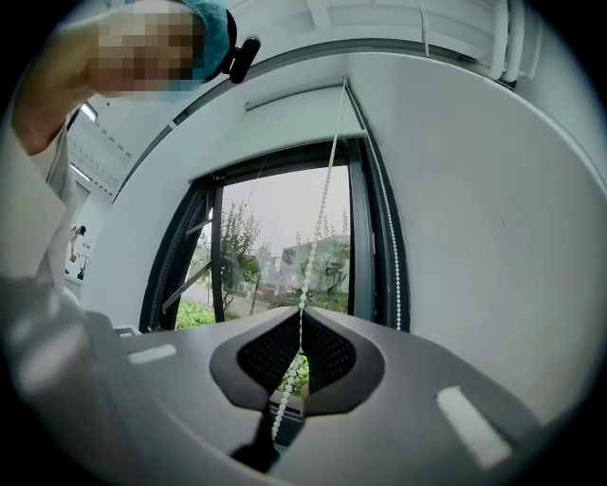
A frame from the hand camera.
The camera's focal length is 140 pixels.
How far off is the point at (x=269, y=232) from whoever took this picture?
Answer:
About 22.7 inches from the camera.
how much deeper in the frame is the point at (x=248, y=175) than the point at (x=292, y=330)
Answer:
20.5 inches, approximately.
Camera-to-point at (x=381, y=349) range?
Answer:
Its depth is about 1.9 inches.
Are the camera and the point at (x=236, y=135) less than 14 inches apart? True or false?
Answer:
false
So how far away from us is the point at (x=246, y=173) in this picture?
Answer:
I'd estimate 23.9 inches.
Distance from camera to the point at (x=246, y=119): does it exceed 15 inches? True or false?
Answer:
true
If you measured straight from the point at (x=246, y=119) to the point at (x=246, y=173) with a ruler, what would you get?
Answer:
It's about 17.8 inches.
